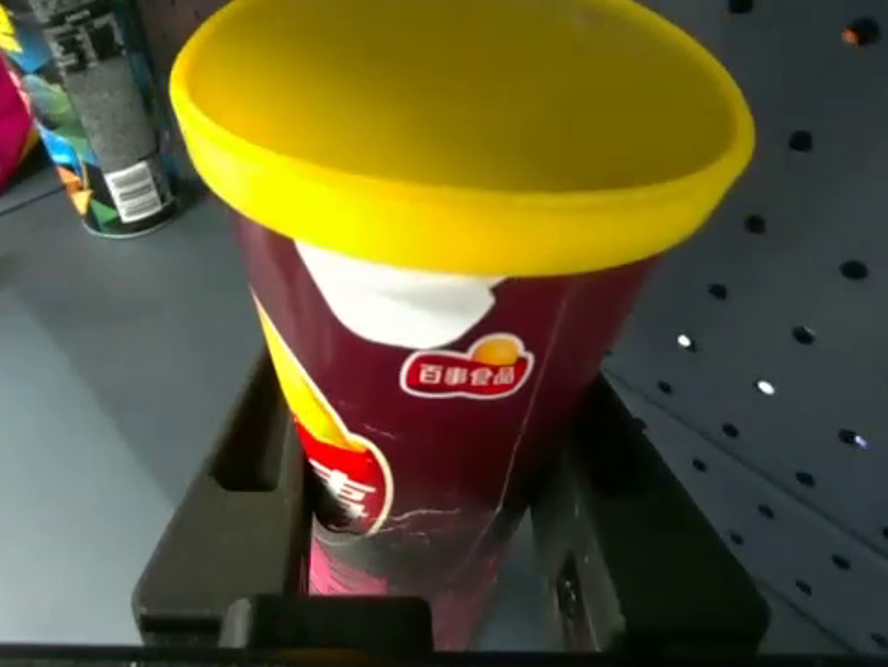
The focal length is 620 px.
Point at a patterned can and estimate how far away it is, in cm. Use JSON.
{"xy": [64, 36], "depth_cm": 29.1}
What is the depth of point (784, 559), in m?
0.227
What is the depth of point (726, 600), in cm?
7.0
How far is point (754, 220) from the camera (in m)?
0.185
